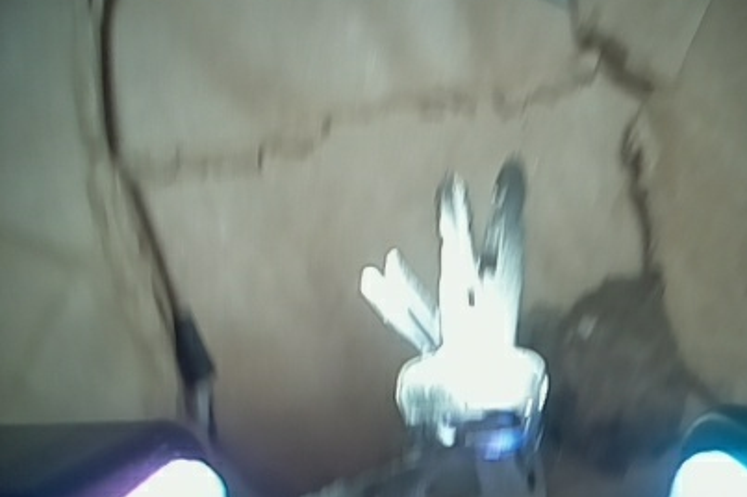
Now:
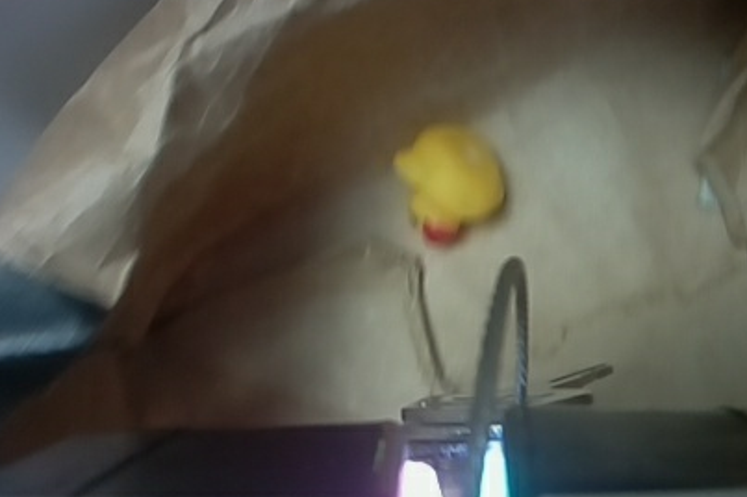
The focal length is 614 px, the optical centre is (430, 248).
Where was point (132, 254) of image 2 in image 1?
out of view
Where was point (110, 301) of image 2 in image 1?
out of view
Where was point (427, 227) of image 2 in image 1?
out of view
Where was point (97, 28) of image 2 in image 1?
out of view
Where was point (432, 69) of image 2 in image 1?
out of view
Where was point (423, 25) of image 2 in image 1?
out of view
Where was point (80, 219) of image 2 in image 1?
out of view
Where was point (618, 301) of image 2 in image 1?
[414, 94]
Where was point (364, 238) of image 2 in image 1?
out of view
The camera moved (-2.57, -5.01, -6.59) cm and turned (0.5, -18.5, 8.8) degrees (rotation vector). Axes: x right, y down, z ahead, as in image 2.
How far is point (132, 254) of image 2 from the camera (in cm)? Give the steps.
Match in image 1: out of view, so can't triangulate
Estimated depth: about 11.3 cm
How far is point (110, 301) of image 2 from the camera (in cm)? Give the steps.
Match in image 1: out of view, so can't triangulate
Estimated depth: about 10.8 cm
